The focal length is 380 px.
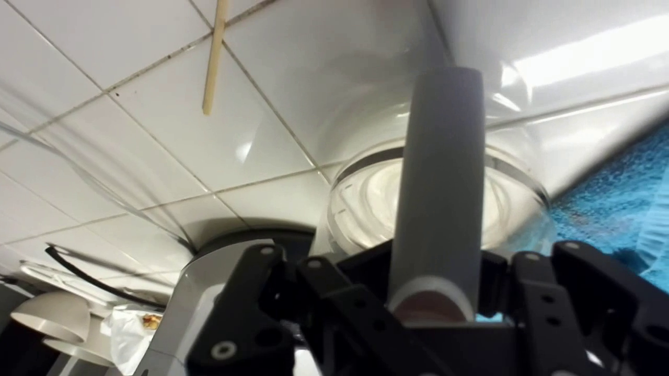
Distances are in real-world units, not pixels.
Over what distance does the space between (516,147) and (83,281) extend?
673 millimetres

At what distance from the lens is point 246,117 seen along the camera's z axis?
257 millimetres

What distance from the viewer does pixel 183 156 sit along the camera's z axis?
0.31 meters

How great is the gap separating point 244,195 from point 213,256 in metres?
0.07

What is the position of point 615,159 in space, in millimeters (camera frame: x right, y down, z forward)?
(152, -17, 210)

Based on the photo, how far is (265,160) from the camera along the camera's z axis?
0.29 metres

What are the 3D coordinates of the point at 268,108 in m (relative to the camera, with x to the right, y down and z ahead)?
(-0.044, -0.053, 0.247)

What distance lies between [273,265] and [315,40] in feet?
0.43

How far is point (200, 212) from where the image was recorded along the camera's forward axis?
0.37 metres

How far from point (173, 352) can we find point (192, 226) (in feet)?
0.39

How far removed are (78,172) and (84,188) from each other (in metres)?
0.03

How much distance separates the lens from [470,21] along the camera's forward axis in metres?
0.18

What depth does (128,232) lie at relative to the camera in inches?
17.35

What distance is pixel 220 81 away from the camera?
0.24m

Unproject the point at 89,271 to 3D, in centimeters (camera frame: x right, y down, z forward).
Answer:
(-37.2, 12.1, 57.5)

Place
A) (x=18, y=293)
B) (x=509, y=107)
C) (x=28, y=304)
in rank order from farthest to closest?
(x=18, y=293) > (x=28, y=304) > (x=509, y=107)

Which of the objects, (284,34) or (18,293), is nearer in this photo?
(284,34)

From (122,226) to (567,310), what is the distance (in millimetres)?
451

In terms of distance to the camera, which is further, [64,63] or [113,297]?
[113,297]

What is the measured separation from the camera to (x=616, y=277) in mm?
112

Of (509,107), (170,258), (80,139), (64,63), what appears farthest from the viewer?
(170,258)

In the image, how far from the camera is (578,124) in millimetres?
205

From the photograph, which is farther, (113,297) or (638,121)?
(113,297)
